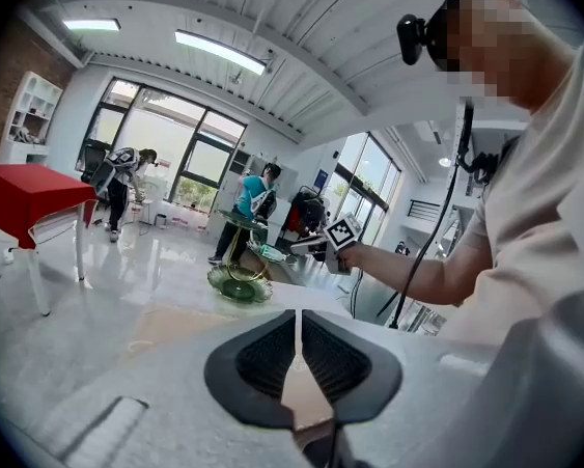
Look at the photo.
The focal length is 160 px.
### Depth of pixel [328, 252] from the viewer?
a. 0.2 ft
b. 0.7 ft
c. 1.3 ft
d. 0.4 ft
c

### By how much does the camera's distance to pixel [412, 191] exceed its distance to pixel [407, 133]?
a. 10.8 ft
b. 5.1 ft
b

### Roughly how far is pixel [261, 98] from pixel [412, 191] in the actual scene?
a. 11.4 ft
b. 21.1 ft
b

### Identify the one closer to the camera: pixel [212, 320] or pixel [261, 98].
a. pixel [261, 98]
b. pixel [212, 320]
b

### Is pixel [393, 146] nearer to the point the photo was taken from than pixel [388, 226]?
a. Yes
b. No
a

